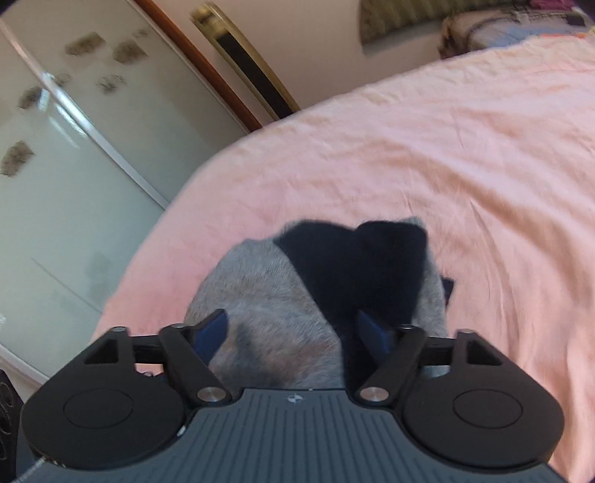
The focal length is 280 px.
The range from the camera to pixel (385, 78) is 1.040 m.
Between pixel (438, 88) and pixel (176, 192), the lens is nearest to pixel (438, 88).
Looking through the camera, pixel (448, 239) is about 0.175 m away.
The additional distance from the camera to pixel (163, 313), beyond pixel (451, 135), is 0.109 m.
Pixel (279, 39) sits 0.998 m from the camera.
